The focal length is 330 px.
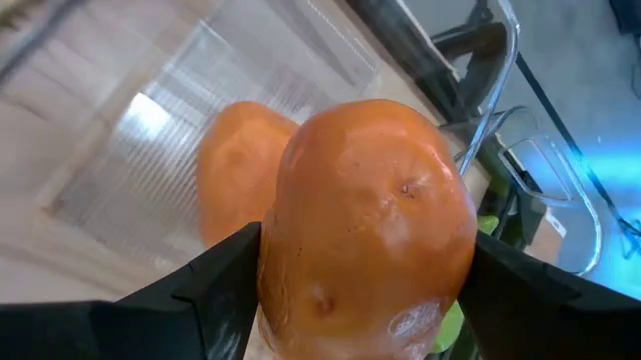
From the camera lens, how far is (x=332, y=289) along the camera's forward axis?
0.077 meters

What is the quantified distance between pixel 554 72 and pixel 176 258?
2578 millimetres

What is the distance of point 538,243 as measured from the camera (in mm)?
418

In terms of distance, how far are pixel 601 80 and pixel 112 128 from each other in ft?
10.803

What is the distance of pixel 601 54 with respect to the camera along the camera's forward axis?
2433mm

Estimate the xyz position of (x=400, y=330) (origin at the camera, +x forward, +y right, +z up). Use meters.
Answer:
(0.081, 0.019, -0.037)

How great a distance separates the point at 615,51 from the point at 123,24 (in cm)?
352.2

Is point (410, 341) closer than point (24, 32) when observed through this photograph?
Yes

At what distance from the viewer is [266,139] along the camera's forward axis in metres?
0.154

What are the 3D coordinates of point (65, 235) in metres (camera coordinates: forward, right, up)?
(0.161, -0.130, -0.027)

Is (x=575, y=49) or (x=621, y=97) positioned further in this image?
(x=621, y=97)

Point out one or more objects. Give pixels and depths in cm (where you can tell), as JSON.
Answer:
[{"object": "orange fruit", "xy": [370, 229], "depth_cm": 7.5}, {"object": "clear bin", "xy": [190, 150]}]

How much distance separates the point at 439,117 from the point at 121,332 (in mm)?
302

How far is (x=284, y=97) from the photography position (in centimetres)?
22.0

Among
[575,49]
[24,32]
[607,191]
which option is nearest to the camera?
[24,32]

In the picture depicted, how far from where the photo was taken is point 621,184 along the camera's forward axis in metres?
2.782

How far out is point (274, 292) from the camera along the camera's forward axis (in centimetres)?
8.6

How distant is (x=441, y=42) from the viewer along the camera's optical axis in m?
0.287
